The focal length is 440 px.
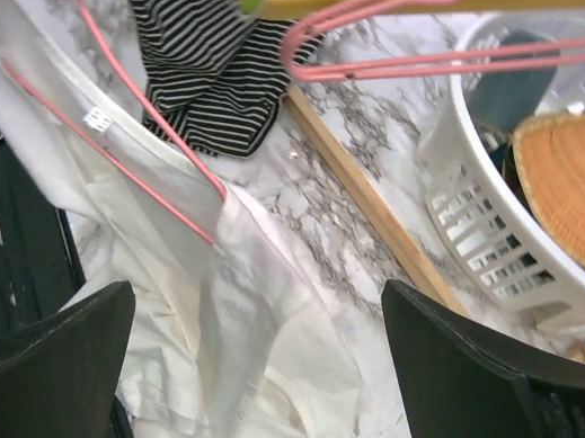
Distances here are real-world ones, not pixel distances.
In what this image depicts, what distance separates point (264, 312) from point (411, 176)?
1.230 ft

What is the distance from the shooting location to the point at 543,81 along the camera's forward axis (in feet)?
1.804

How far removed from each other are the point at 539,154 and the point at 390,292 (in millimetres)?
464

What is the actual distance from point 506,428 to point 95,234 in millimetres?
500

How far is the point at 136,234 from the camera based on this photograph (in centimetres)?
39.7

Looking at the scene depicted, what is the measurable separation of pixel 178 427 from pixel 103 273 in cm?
18.0

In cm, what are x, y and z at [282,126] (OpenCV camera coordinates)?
(-1.4, -12.4, 60.2)

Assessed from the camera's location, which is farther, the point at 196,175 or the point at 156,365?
the point at 156,365

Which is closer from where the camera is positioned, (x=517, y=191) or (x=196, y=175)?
(x=196, y=175)

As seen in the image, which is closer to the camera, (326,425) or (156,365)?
(326,425)

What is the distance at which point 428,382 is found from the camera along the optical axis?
0.349ft

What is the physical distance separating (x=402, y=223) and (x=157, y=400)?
1.157ft

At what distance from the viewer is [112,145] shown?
31.2 centimetres

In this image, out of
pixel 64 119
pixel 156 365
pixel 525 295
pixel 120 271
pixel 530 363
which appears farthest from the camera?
pixel 525 295

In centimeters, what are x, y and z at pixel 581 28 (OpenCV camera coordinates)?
(37.0, -24.4, 58.5)

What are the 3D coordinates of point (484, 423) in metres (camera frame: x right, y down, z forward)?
(0.034, 0.037, 0.079)

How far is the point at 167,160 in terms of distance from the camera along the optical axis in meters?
0.296

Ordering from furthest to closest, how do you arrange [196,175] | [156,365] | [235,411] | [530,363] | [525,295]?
1. [525,295]
2. [156,365]
3. [235,411]
4. [196,175]
5. [530,363]

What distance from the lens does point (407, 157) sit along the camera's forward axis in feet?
2.010

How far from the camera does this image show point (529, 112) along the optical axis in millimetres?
569

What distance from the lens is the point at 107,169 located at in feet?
1.166

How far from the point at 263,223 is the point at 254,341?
3.59 inches

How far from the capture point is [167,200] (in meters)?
0.328
